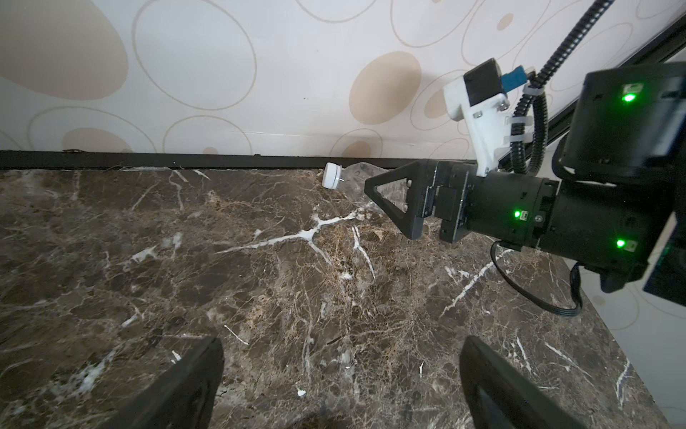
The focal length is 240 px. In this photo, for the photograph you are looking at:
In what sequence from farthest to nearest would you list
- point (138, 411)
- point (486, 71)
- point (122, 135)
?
point (122, 135)
point (486, 71)
point (138, 411)

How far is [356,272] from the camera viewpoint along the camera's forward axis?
0.972ft

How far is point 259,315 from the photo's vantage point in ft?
0.78

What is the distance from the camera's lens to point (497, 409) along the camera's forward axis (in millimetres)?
76

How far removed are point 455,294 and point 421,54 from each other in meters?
0.30

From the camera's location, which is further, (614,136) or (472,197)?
(472,197)

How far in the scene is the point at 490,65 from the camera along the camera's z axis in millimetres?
203

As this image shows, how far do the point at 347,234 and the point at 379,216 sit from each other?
62 millimetres

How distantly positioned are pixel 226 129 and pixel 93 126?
128 millimetres

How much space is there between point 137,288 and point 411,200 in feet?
0.83

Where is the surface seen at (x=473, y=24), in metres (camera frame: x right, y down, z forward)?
(0.159, -0.212, 0.285)

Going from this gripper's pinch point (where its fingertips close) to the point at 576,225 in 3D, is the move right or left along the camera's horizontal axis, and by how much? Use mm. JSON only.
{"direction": "right", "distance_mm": 168}

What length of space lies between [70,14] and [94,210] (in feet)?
0.49

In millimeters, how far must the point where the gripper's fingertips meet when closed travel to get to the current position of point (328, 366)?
169

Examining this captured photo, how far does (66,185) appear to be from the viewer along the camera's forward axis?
0.23 metres

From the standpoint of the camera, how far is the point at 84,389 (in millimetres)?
174

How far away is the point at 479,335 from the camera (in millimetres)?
317

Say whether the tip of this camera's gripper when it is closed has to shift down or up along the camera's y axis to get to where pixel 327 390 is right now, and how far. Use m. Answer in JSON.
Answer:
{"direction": "down", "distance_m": 0.105}

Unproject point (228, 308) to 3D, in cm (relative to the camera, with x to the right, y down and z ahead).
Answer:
(-10.8, 8.4, 23.0)

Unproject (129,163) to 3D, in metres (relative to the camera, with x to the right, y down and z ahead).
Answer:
(-0.237, -0.054, 0.268)

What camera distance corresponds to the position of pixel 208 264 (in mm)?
241

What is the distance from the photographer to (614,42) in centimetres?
36.7

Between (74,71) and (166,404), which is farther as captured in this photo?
(74,71)

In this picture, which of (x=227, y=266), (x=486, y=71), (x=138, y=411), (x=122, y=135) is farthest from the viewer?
(x=122, y=135)

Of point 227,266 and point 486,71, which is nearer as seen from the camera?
point 486,71

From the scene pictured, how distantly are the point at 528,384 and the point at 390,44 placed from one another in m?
0.31

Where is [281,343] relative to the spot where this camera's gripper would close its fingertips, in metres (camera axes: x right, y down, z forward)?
(-0.057, 0.066, 0.138)
